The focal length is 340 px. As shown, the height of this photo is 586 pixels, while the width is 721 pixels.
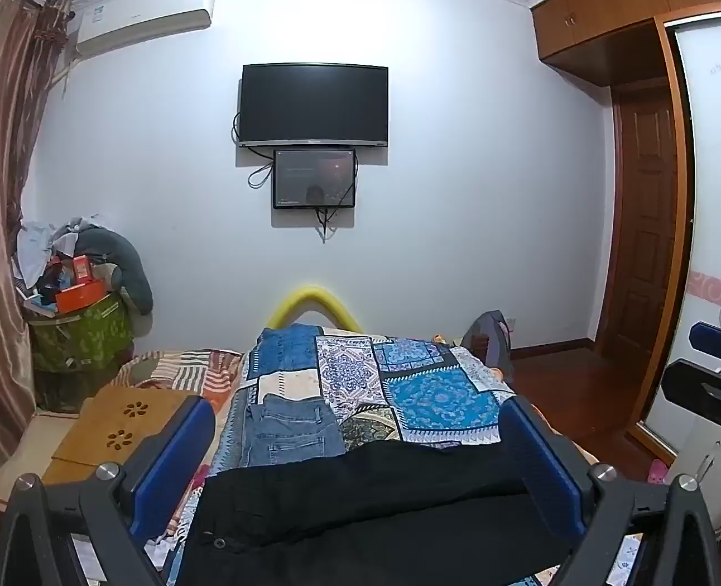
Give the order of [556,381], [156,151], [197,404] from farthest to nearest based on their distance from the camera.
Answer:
1. [556,381]
2. [156,151]
3. [197,404]

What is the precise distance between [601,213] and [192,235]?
2703 millimetres

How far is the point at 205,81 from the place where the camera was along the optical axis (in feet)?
4.544

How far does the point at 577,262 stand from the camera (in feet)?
6.839

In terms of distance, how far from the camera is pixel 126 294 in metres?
1.496

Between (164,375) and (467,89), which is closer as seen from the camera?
(164,375)

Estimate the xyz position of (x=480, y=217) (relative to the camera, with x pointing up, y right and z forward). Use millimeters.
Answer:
(438, 690, 1853)

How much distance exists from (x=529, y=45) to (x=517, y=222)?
1.252 metres

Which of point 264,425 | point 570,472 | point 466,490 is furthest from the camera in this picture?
point 264,425

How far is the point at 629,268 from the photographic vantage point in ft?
6.084

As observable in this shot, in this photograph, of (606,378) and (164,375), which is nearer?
(164,375)

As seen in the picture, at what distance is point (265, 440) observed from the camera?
67.2cm

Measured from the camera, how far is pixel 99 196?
1.405 m

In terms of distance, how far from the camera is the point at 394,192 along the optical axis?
172.7 cm

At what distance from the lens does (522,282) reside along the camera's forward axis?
2.022 metres

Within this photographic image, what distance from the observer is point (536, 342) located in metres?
2.184

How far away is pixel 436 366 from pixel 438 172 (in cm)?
118.8

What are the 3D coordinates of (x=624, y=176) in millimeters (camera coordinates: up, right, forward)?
(853, 1910, 1825)

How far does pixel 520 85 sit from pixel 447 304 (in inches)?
58.15

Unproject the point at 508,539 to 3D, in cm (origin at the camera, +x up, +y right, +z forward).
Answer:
(-33.6, 20.5, 34.8)

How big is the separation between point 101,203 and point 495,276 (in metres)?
2.319

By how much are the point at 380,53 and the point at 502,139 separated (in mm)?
855

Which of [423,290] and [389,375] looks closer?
[389,375]
